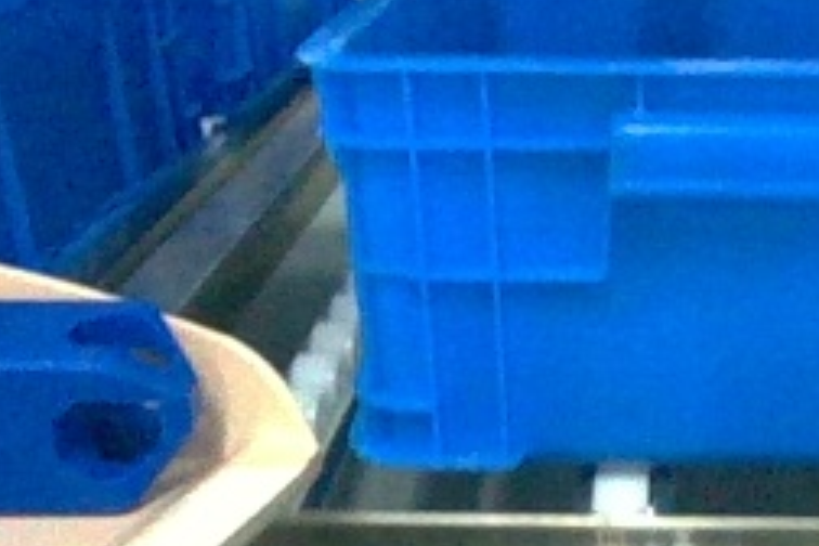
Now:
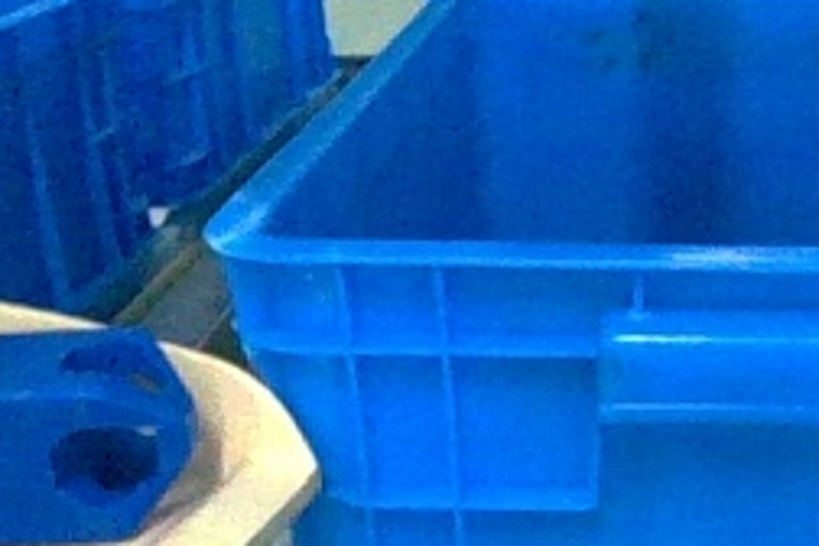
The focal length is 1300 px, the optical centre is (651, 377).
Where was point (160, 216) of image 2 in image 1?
[209, 126]
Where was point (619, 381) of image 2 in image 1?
[625, 165]
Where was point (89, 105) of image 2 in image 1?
[152, 15]
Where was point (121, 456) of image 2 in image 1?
moved
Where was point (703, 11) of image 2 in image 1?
out of view
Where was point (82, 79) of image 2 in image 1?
out of view
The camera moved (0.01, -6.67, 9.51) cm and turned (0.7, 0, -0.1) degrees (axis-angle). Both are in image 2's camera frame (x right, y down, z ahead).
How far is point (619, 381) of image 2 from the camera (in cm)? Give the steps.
Match in image 1: (625, 165)
Lens distortion: small
Without the rotation = (625, 165) rotated by (-0.7, 0, 0.1) degrees = (625, 181)
Parallax in y = 181 − 381 = -200 px
Pixels from centre = 181 − 377 = -196 px
Depth = (focal length × move down − pixels from centre × move ahead) ÷ parallax = (1300 × (-6.67) − (-196) × 9.51) ÷ (-200) = (-8671 − (-1863.96)) ÷ (-200) = -6807.04 ÷ (-200) = 34.0 cm
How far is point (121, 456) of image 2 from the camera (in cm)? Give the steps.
Match in image 1: it moved, so can't triangulate
Estimated depth ≈ 35.1 cm
